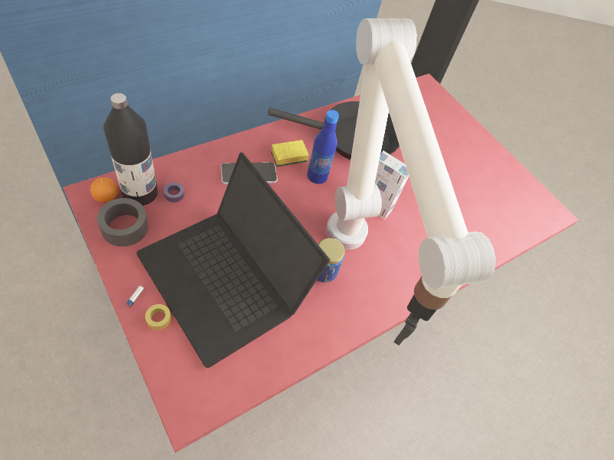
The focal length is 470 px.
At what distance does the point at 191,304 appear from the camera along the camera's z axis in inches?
41.70

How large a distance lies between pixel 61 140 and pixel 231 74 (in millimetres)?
600

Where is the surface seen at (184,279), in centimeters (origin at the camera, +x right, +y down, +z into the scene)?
(-28.3, 11.5, 109.0)

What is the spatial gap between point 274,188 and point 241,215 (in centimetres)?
19.5

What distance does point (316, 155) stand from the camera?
1.24 m

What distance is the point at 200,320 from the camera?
104.1cm

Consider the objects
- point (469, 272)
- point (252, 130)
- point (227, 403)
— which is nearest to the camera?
point (469, 272)

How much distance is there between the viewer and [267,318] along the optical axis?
1.07 metres

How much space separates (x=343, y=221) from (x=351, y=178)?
136 mm

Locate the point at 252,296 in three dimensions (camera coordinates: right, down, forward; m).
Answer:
(-0.126, 0.152, 1.091)

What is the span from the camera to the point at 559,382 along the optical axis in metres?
2.09

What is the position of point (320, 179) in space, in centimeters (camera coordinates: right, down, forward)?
(3.8, -14.0, 131.0)

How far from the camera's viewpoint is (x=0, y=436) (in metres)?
1.67

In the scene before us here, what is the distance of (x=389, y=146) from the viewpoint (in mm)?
1444

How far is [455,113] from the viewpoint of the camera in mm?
1587

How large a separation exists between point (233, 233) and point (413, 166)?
0.54m

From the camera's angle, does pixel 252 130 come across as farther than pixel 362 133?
Yes

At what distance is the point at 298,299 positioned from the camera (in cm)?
104.7

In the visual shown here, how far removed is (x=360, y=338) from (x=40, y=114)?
44.34 inches

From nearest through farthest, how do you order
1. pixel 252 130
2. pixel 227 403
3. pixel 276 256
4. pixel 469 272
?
1. pixel 469 272
2. pixel 227 403
3. pixel 276 256
4. pixel 252 130

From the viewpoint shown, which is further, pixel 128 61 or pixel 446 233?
pixel 128 61

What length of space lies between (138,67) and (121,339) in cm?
107.9
